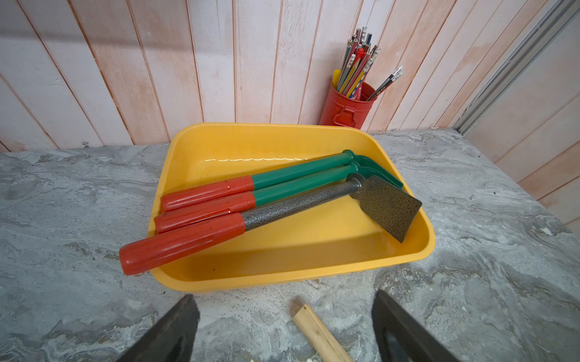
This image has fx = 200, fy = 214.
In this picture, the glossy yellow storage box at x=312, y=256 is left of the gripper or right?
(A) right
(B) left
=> (A)
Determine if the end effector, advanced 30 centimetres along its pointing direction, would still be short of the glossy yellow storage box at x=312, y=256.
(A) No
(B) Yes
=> (A)
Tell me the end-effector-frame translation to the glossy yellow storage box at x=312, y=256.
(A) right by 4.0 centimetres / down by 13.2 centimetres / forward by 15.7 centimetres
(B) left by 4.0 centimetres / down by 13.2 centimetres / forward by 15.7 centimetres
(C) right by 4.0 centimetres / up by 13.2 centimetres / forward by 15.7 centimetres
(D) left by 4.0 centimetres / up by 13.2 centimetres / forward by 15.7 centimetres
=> (A)
